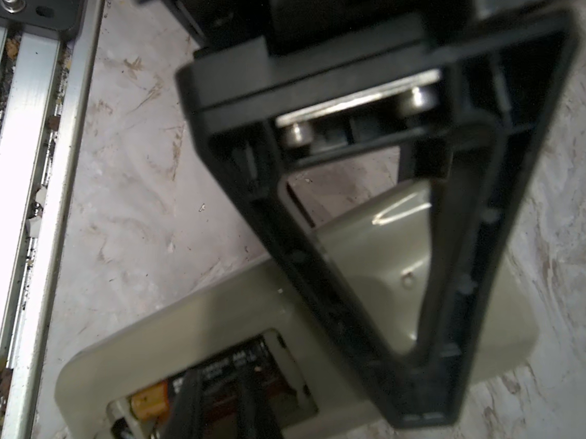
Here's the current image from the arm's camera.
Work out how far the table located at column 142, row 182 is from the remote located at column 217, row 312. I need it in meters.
0.140
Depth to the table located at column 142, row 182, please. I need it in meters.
0.205
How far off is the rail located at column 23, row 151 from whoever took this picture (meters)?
0.175
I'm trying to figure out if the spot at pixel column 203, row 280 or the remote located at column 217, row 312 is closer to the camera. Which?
remote located at column 217, row 312
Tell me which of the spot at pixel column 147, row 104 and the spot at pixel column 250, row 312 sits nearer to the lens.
spot at pixel column 250, row 312
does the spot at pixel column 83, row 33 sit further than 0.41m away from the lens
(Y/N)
N.
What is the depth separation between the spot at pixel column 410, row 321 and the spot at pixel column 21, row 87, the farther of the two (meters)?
0.085
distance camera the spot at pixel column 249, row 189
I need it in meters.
0.071
